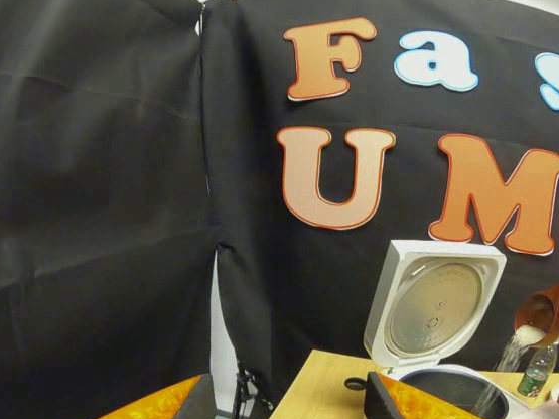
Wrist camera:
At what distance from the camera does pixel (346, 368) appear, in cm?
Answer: 75.3 cm or so.
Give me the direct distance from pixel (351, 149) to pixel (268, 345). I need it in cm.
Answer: Roughly 82.9 cm.
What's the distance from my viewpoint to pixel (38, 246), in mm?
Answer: Depth: 446 mm.
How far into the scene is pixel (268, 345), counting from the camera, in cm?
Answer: Roughly 108.9 cm.
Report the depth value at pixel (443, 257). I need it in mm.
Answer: The depth is 435 mm.
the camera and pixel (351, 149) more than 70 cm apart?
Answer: Yes
